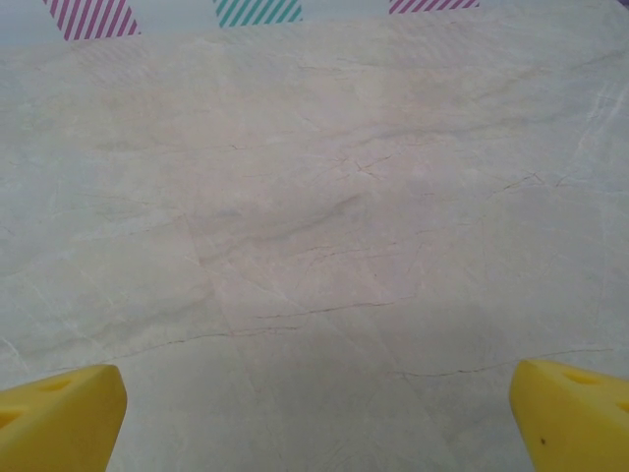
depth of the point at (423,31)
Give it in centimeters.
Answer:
about 34.2 cm
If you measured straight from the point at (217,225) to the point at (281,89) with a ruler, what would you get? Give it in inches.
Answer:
about 5.5 in
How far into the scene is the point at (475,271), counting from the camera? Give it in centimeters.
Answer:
about 18.4 cm
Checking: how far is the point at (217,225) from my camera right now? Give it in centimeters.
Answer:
about 21.8 cm
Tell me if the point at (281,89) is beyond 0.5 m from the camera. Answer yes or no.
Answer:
no
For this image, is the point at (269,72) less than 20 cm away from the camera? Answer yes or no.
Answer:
no
